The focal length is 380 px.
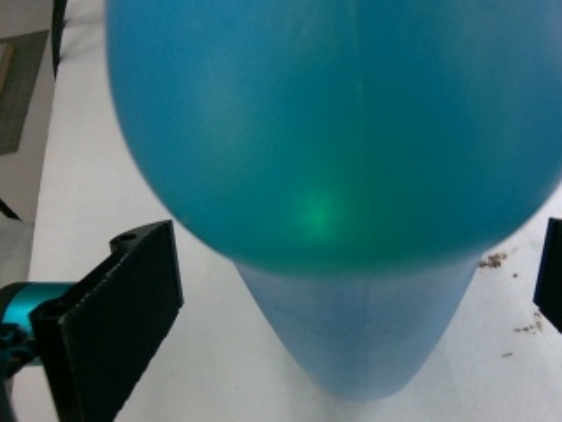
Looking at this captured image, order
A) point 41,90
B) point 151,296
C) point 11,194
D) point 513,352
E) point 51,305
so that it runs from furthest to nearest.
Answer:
point 41,90 > point 11,194 > point 513,352 > point 151,296 > point 51,305

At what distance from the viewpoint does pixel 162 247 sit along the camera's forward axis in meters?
0.097

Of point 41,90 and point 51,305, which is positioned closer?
point 51,305

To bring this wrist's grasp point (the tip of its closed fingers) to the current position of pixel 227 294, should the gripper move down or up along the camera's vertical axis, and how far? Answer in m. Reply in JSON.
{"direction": "down", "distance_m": 0.036}

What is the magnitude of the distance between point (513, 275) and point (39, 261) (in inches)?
10.01

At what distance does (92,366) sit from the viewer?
67mm

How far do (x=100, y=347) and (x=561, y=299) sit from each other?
0.321 ft

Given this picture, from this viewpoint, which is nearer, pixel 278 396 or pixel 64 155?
pixel 278 396

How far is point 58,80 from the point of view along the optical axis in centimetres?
30.8

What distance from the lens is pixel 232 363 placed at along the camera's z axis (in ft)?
0.589

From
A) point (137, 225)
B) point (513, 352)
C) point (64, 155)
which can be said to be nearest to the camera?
point (513, 352)

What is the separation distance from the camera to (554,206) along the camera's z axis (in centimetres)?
18.7

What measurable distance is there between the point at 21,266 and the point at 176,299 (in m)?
0.331

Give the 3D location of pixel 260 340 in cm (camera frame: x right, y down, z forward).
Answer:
(-0.9, 6.1, 18.2)

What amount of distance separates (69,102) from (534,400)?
0.336 metres

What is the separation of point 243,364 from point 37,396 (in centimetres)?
9.8

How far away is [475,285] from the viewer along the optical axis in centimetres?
17.6

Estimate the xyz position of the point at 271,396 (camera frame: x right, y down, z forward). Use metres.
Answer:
(-0.004, 0.082, 0.169)

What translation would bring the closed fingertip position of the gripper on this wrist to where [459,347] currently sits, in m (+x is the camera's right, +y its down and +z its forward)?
(0.061, 0.055, 0.053)

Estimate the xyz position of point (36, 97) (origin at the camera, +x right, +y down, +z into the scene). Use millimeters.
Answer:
(-832, -387, 1375)

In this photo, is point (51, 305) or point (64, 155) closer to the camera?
point (51, 305)

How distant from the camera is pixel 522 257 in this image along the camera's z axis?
178 mm

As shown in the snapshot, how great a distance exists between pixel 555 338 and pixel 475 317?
0.114 ft

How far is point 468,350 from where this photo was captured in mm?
163

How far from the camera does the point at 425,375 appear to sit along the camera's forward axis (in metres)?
0.161

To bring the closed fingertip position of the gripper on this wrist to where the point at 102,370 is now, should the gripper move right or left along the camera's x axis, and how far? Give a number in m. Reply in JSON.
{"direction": "left", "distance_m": 0.050}

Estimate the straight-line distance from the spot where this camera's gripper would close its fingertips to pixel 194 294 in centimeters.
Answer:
11.5
